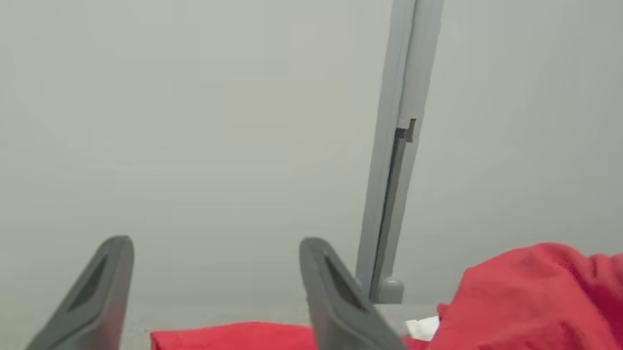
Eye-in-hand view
Find the depth of point (43, 82).
Point (43, 82) appears at a camera distance of 22.6 in.
How far is point (176, 146) located from point (71, 180)?
From point (176, 146) to point (71, 180) it is 6.6 in.
please estimate depth for point (399, 74)
Point (399, 74) sits 26.4 in from the camera.
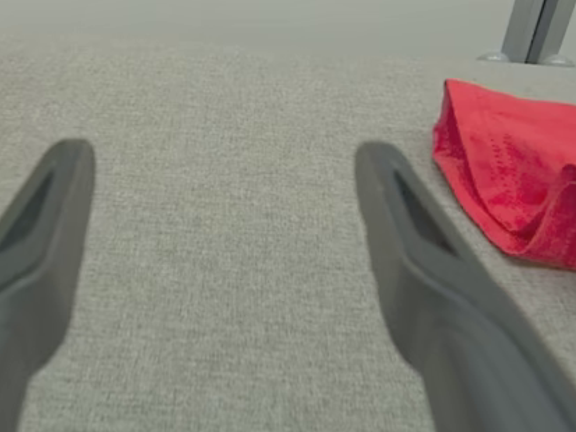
Find the depth of point (137, 188).
Point (137, 188) appears at a camera distance of 11.2 in.
How far is point (534, 77) located from point (137, 188)?
From point (534, 77) to point (137, 188) it is 10.1 in.
please estimate depth for point (534, 77)
Point (534, 77) sits 16.3 in from the camera.
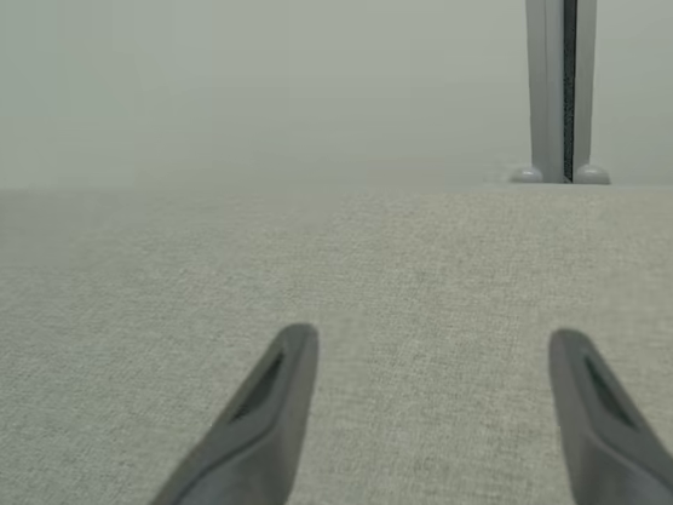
Find the depth of point (541, 61).
Point (541, 61) appears at a camera distance of 23.3 in.
How far is point (534, 308) located from point (385, 464)?
From point (534, 308) to point (385, 464) it is 3.9 in.
please estimate depth for point (467, 234)
Point (467, 234) sits 12.5 in from the camera.
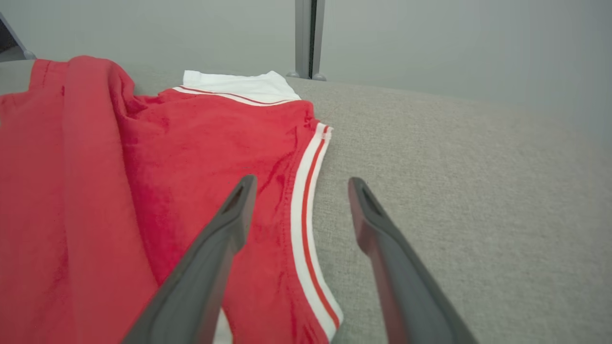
Find the depth of point (335, 193).
Point (335, 193) appears at a camera distance of 7.1 in.
How far is point (110, 17) located from point (121, 309)?
From point (110, 17) to point (121, 309) it is 32.5 in.
please estimate depth for point (121, 309)
Point (121, 309) sits 4.2 in from the camera.
